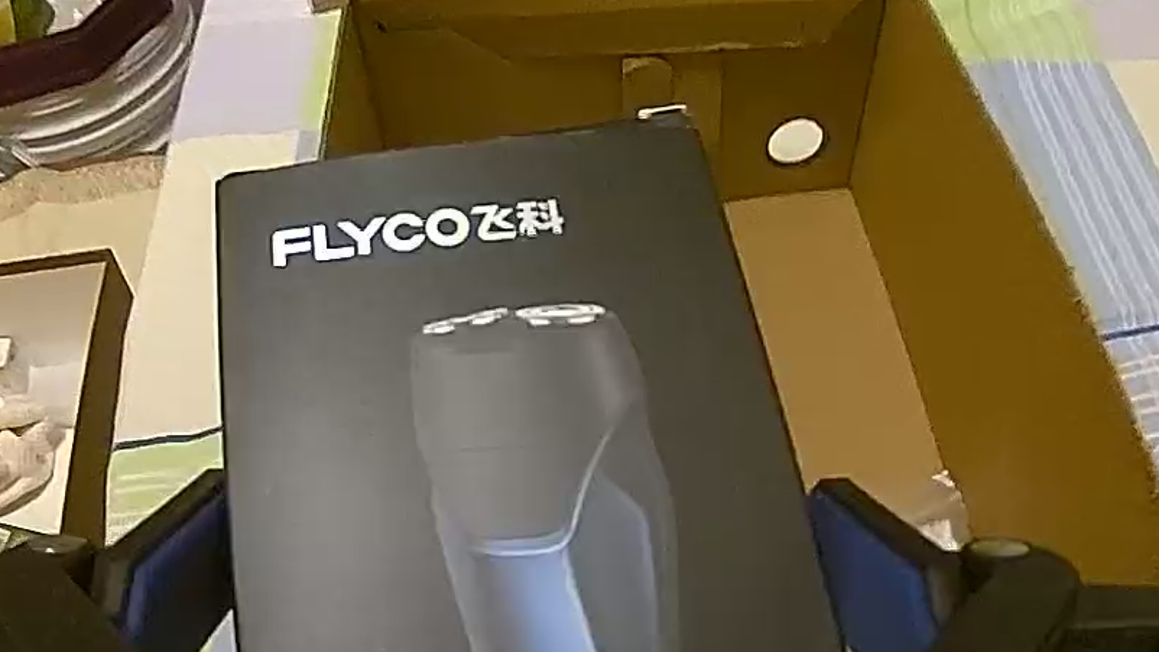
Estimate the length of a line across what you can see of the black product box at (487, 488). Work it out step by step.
Real size: about 7.2 cm
Endpoints: (231, 512), (794, 461)
Size in pixels = sqrt((794 - 231)^2 + (512 - 461)^2) = 565 px
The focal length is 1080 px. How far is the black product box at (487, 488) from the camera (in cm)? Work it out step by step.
Distance from the camera = focal length * real size / size in pixels = 1080 * 7.2 / 565 = 13.8 cm
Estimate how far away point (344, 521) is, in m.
0.130
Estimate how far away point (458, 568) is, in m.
0.126
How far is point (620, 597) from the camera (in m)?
0.123
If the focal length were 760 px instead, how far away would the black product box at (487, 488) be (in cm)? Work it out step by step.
Distance from the camera = focal length * real size / size in pixels = 760 * 7.2 / 565 = 9.7 cm
